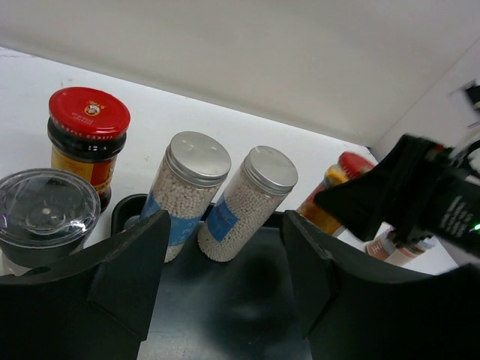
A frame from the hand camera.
Query: Lateral shift needed to align the end effector with the round red-lidded jar near (x=88, y=120)? Reply in plain English.
Result: Looks like 11.8 cm to the left.
Query: I need to center on the silvery-lidded jar near (x=196, y=164). Shift left or right? Reply in plain English.
Result: The silvery-lidded jar near (x=196, y=164)? left.
Query: Along the approach direction, how far must the gripper still advance to reach the silvery-lidded jar near (x=196, y=164)? Reply in plain English.
Result: Approximately 8.5 cm.
Query: How far must the jaws travel forward to reach the level of the black tray near (x=230, y=310)? Reply in plain English.
Result: The black tray near (x=230, y=310): 1.7 cm.
